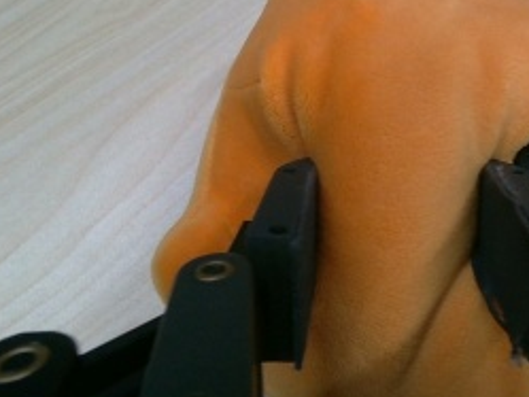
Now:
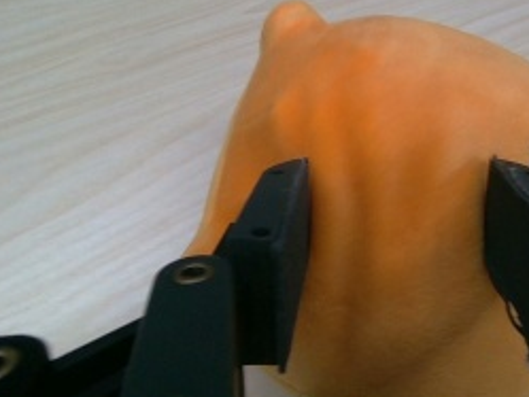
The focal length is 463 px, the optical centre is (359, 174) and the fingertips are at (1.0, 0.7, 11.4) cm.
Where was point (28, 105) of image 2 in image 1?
[38, 78]
